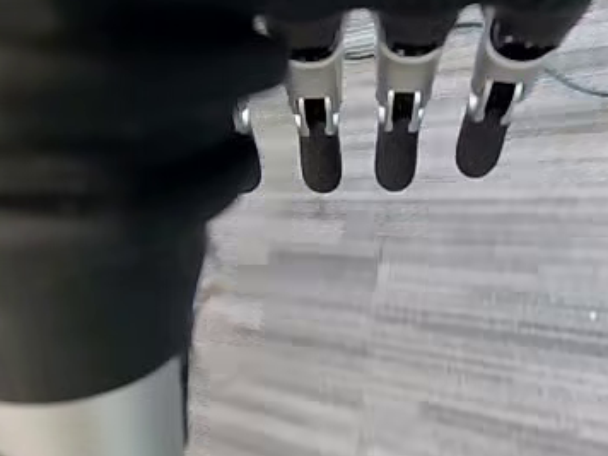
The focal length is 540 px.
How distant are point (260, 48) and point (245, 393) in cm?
78.9

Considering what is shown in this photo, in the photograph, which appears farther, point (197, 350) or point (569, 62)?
point (197, 350)

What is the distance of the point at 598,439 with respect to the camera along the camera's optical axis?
1.802 ft

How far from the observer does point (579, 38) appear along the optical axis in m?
0.639

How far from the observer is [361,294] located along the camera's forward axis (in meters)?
0.719

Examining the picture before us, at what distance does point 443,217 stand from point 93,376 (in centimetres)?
64.9

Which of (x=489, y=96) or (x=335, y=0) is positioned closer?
(x=335, y=0)

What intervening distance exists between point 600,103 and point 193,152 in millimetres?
657

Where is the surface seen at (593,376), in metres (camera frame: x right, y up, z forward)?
(0.307, -0.158, 0.563)

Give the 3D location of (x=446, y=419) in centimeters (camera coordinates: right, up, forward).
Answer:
(17.3, -23.1, 63.2)

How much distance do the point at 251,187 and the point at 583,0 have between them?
56 mm

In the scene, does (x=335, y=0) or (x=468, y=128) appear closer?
(x=335, y=0)

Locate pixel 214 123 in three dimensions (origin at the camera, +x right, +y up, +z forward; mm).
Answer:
(-11, 12, 65)

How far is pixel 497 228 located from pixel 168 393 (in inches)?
24.55

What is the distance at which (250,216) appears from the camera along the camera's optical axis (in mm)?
843

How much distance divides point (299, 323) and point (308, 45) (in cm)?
66.2

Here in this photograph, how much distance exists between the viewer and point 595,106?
2.019 feet

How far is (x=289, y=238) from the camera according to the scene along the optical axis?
79.7 cm

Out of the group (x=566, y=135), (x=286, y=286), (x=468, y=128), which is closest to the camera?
(x=468, y=128)

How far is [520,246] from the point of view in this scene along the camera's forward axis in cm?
62.7

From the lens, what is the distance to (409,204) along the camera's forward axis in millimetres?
706

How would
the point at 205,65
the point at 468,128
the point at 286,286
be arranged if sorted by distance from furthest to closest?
the point at 286,286
the point at 468,128
the point at 205,65

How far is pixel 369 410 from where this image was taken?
26.97 inches
